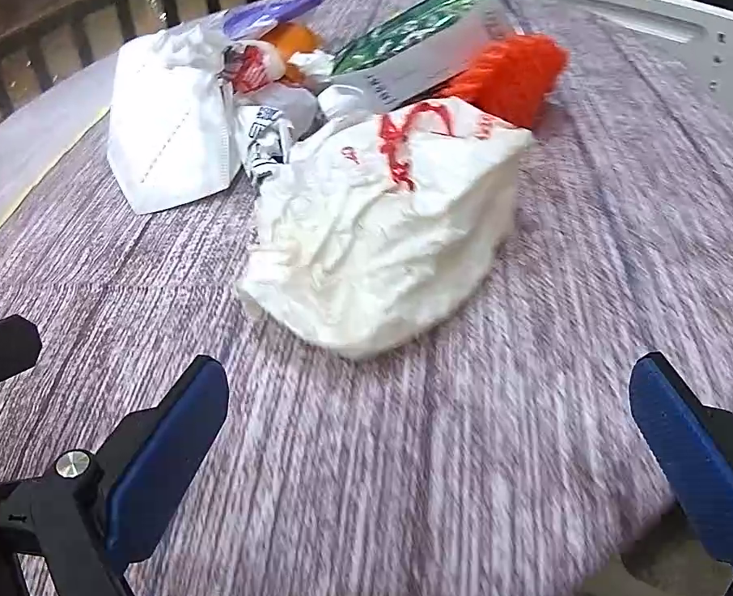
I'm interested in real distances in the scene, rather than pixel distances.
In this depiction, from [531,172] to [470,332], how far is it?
0.11 meters

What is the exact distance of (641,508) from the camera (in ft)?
0.42

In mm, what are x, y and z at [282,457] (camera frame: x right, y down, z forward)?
(-30, 55, 165)

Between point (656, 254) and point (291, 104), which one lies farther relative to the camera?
point (291, 104)

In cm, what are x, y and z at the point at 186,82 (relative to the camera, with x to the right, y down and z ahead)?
(-11.3, -12.6, 26.9)

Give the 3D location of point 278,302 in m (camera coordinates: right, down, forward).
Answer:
(-0.031, 0.002, 0.173)

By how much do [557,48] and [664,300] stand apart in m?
0.15

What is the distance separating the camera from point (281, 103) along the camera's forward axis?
284mm

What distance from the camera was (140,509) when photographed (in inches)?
2.99

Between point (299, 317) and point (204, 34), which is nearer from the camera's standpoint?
point (299, 317)

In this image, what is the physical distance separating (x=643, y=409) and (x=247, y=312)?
16.2 centimetres

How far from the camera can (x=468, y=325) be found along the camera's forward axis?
0.627 ft

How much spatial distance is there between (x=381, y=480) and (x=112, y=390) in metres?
0.12

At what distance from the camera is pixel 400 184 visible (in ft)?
0.63

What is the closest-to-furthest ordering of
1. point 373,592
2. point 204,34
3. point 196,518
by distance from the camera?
point 373,592, point 196,518, point 204,34

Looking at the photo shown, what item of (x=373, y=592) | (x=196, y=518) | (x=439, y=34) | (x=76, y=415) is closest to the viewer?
(x=373, y=592)

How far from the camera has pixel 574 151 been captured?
0.855 feet

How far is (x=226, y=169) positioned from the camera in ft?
0.89

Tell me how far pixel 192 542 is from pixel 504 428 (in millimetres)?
112

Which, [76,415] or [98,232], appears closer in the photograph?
[76,415]

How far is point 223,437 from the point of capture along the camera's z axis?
173 mm

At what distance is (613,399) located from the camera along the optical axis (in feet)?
0.51

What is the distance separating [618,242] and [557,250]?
0.03 meters
